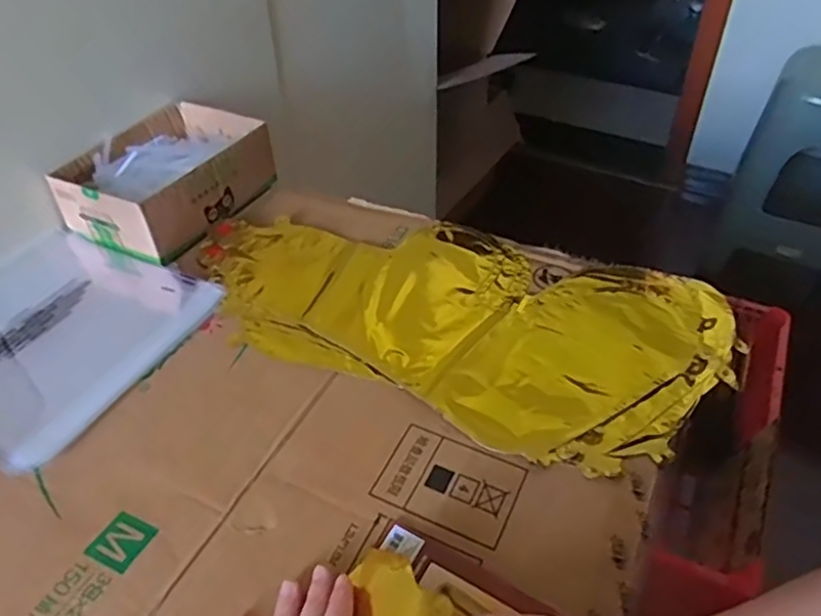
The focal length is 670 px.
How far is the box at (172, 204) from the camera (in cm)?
69.7
